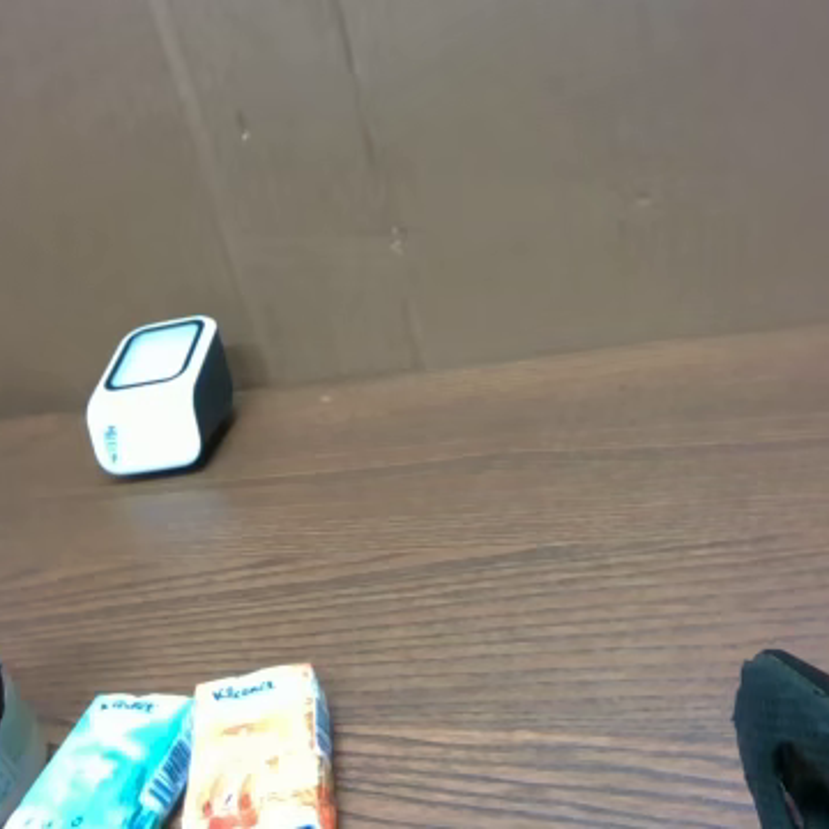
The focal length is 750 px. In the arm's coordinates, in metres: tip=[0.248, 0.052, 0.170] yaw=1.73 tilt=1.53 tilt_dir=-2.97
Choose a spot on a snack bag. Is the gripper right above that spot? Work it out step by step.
Snack bag: pixel (263, 733)
Where the gripper would land: below the image
Error right in the image ≈ -0.084 m
Error up in the image ≈ 0.136 m
Image right, in the arm's axes = (cos(yaw), sin(yaw)) = (cos(1.73), sin(1.73)) = (-0.159, 0.987)
Image up, in the arm's axes = (-sin(yaw), cos(yaw)) = (-0.987, -0.159)
Move = error right × image right + error up × image up = -0.084 × (-0.159, 0.987) + 0.136 × (-0.987, -0.159) = (-0.121, -0.105) m
New position = tip + move = (0.248, 0.052) + (-0.121, -0.105) = (0.127, -0.053) m
Length of the move = √((-0.121)² + (-0.105)²) = 0.160 m
Lined up (within 0.02 m)? 0.160 ≥ 0.02, so no
